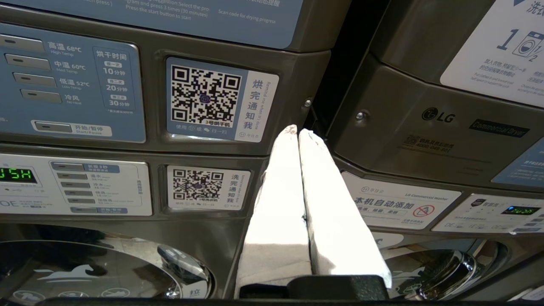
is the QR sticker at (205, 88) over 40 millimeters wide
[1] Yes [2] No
[1] Yes

